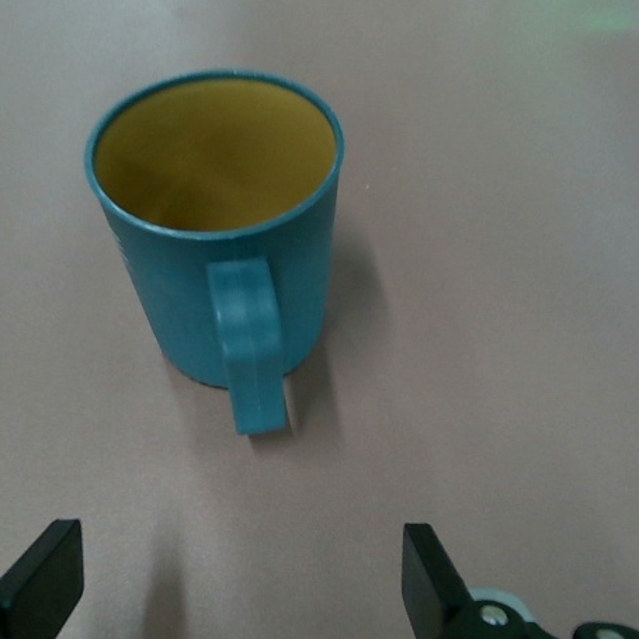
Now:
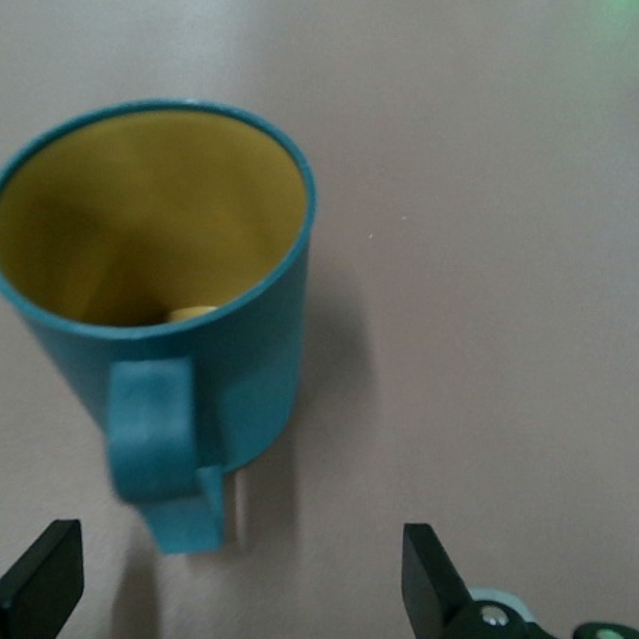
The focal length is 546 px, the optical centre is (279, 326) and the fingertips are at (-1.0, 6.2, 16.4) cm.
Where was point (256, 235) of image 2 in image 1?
[284, 179]
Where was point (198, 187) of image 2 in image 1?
[236, 143]
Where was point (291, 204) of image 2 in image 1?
[319, 148]
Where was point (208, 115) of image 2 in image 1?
[245, 81]
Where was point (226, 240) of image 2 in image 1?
[257, 189]
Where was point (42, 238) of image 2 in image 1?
[124, 188]
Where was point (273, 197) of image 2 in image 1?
[301, 142]
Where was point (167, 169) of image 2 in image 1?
[212, 129]
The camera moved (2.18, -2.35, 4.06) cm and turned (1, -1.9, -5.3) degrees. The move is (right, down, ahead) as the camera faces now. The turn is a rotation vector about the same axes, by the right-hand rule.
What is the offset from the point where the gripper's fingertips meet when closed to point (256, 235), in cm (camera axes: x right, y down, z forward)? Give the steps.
Same point in image 1: (284, 179)
Lens distortion: small
Corrected for the turn = (284, 179) rotated by (-1, 1.9, 5.3) degrees = (315, 191)
Disparity in x = 315 - 256 = 59 px
Pixels from centre = 315 - 279 = 36 px
Depth = (focal length · move right - pixels from centre · move ahead) / disparity = (546 · 2.18 - 36 · 4.06) / 59 = (1190.28 - 146.16) / 59 = 1044.12 / 59 = 17.7 cm
Right of the camera = (x - centre x) · depth / focal length = (256 - 279) · 17.7 / 546 = -0.7 cm
Down from the camera = (y - centre y) · depth / focal length = (235 - 326) · 17.7 / 546 = -3.0 cm
From the fingertips = (right, down, depth) - fingertips = (-0.7, -3.0, 17.7) - (-1.0, 6.2, 16.4) = (0.3, -9.2, 1.3) cm
Between the fingers? no
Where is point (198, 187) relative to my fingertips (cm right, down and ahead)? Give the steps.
Same point in image 1: (236, 143)
Lens distortion: small
Corrected for the turn = (236, 143) rotated by (-1, 1.9, 5.3) degrees = (271, 151)
Disparity in x = 271 - 198 = 73 px
Pixels from centre = 271 - 279 = -8 px
Depth = (focal length · move right - pixels from centre · move ahead) / disparity = (546 · 2.18 - (-8) · 4.06) / 73 = (1190.28 - (-32.48)) / 73 = 1222.76 / 73 = 16.8 cm
Right of the camera = (x - centre x) · depth / focal length = (198 - 279) · 16.8 / 546 = -2.5 cm
Down from the camera = (y - centre y) · depth / focal length = (187 - 326) · 16.8 / 546 = -4.3 cm
From the fingertips = (right, down, depth) - fingertips = (-2.5, -4.3, 16.8) - (-1.0, 6.2, 16.4) = (-1.5, -10.5, 0.4) cm
Between the fingers? no
